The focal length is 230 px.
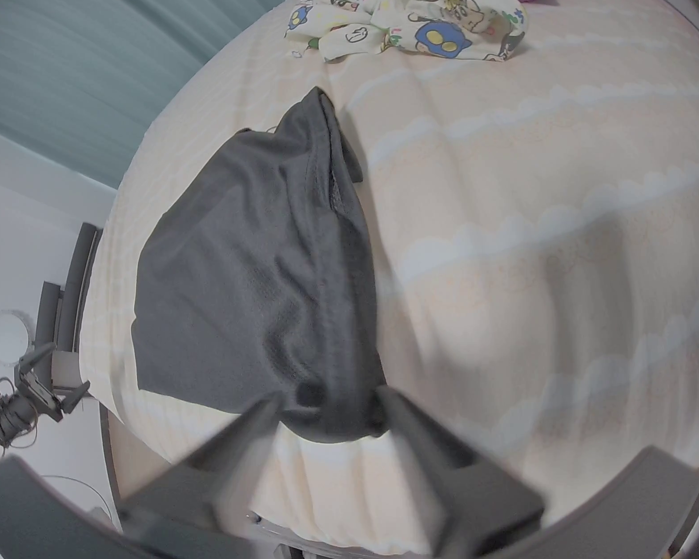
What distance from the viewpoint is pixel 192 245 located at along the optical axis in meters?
0.185

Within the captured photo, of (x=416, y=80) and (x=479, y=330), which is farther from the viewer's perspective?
(x=416, y=80)

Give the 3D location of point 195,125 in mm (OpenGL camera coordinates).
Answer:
(-320, 329, -366)

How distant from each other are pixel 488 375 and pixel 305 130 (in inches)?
7.22

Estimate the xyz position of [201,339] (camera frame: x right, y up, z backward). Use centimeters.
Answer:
(-12.4, -5.2, -16.9)

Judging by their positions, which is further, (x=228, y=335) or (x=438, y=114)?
(x=228, y=335)

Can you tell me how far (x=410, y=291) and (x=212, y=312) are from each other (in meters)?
0.164

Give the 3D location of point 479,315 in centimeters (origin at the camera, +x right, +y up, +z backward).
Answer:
(6.0, -1.6, -9.9)

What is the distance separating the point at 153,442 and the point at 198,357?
0.205 meters

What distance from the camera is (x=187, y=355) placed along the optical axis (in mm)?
168

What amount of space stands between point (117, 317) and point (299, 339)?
0.468 metres

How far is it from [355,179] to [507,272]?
0.099 metres

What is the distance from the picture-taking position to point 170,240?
0.225 metres

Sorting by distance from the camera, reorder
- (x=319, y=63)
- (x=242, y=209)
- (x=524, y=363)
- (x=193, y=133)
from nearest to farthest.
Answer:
(x=524, y=363) < (x=242, y=209) < (x=319, y=63) < (x=193, y=133)

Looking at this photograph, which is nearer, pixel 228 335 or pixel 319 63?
pixel 228 335

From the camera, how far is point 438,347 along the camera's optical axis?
0.103 meters

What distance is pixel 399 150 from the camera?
0.132 m

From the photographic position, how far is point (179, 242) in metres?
0.221

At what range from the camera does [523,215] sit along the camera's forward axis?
0.099 metres

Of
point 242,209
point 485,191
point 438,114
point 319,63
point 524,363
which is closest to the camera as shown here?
point 524,363

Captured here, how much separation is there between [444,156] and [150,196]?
1.921ft

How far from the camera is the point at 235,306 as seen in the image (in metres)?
0.167

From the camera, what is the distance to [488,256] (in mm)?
102
